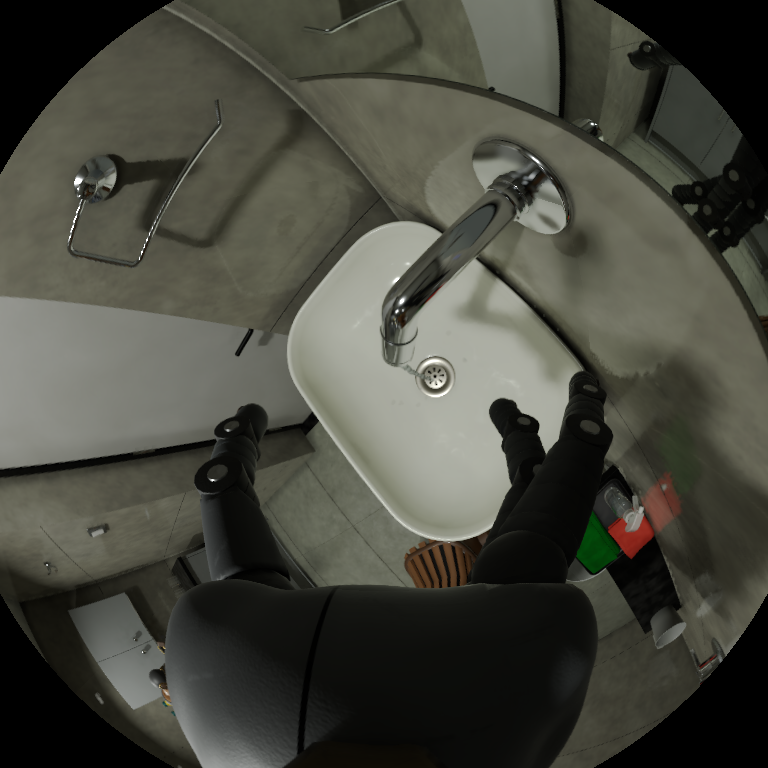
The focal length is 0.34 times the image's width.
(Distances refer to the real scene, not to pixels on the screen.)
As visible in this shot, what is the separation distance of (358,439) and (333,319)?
0.769ft

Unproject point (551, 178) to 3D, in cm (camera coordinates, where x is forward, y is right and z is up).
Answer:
(9.1, 9.0, 11.1)

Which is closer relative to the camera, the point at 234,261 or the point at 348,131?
the point at 348,131

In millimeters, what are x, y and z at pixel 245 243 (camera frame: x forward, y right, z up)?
(324, -211, 214)

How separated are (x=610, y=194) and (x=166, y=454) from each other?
1302 mm

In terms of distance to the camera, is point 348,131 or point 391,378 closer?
point 348,131

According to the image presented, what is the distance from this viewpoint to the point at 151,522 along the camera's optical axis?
0.717 metres

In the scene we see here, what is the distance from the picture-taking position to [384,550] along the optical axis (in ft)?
4.521

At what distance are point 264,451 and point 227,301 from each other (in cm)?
106.3

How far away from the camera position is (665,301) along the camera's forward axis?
3.19 inches

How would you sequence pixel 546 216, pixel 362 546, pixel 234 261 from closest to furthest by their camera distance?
pixel 546 216 → pixel 234 261 → pixel 362 546

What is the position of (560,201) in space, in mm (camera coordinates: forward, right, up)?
(101, 100, 104)

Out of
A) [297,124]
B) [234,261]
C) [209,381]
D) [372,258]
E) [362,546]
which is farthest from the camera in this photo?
[362,546]

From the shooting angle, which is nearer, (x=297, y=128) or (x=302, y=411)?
(x=297, y=128)

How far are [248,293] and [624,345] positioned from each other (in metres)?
0.526

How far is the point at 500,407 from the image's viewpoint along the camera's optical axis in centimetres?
12.5

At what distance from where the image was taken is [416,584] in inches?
37.34

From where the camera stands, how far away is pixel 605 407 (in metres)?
0.310

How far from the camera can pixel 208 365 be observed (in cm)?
69.2

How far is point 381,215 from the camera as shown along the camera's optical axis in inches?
17.93

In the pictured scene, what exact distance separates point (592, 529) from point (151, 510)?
4.780 ft

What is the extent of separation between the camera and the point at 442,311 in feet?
1.457

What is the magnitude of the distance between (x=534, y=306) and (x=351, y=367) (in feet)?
1.136
